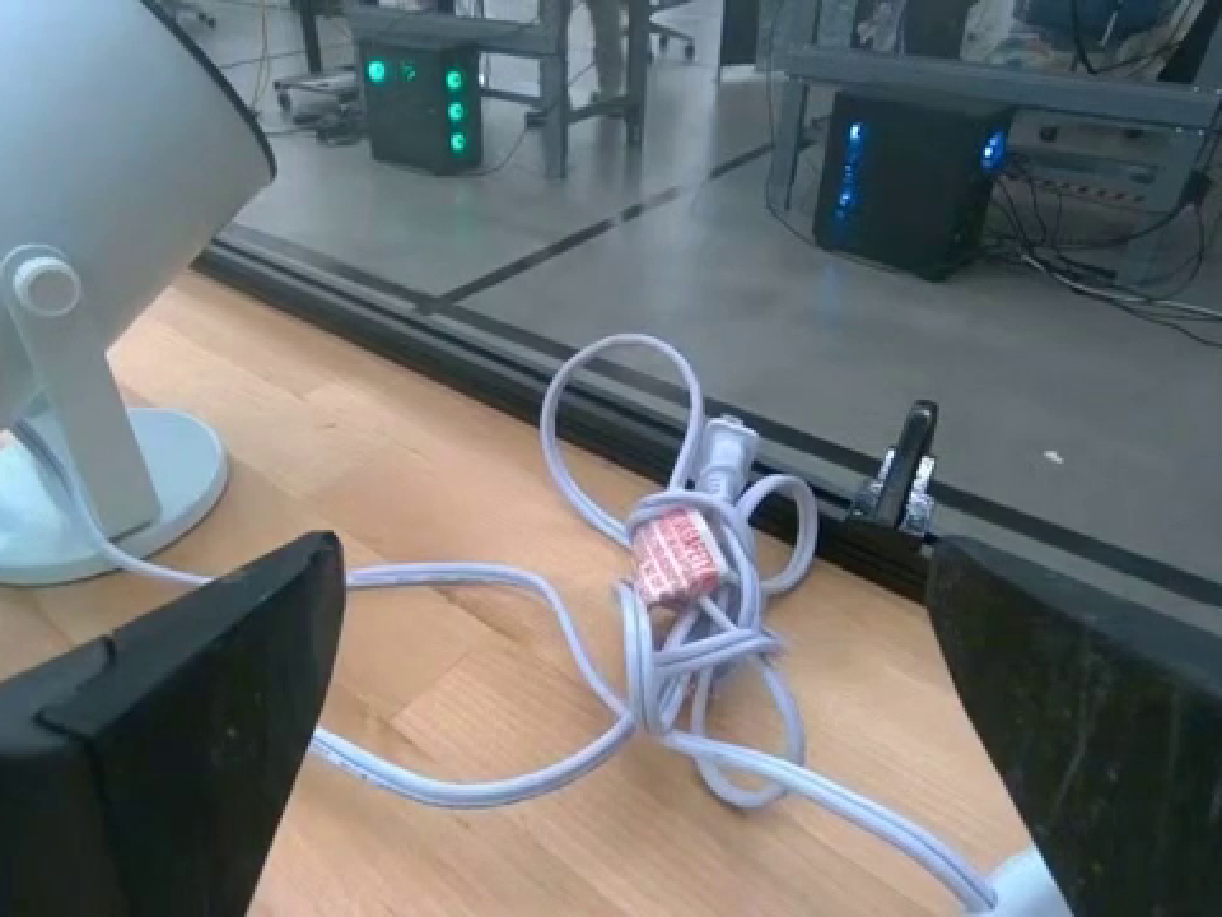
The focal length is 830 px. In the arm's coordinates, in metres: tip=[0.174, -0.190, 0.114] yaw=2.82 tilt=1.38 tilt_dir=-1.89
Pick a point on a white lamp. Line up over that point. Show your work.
White lamp: pixel (29, 154)
Spot straight below the gripper: below the image
Offset right in the image ≈ -0.164 m
Offset up in the image ≈ 0.164 m
Image right, in the arm's axes = (cos(yaw), sin(yaw)) = (cos(2.82), sin(2.82)) = (-0.949, 0.316)
Image up, in the arm's axes = (-sin(yaw), cos(yaw)) = (-0.316, -0.949)
Move = offset right * image right + offset up * image up = -0.164 * (-0.949, 0.316) + 0.164 * (-0.316, -0.949) = (0.104, -0.207) m
Goal = tip + move = (0.174, -0.190) + (0.104, -0.207) = (0.278, -0.397) m
Distance to move = sqrt(0.104^2 + (-0.207)^2) = 0.232 m
Lined up before moving (within 0.02 m)? 0.232 >= 0.02, so no
